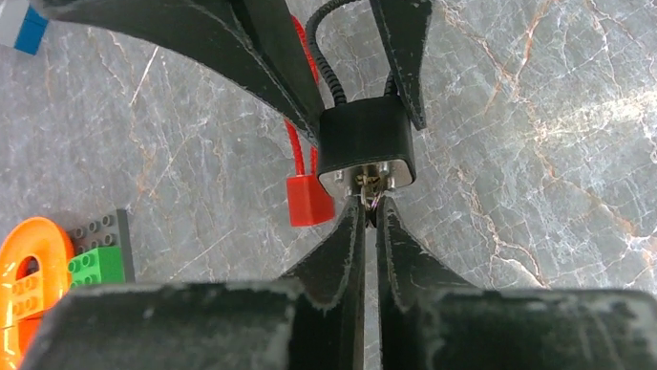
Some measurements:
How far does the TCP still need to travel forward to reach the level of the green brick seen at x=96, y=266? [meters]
0.053

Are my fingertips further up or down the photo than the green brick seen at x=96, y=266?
up

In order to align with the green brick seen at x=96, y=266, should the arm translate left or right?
left

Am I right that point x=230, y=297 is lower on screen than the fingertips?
yes

